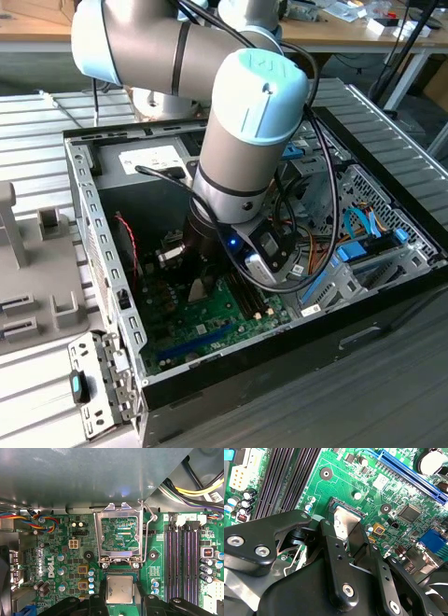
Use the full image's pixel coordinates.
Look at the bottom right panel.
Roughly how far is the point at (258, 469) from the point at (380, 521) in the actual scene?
approx 137 millimetres

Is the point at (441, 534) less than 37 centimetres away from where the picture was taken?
yes

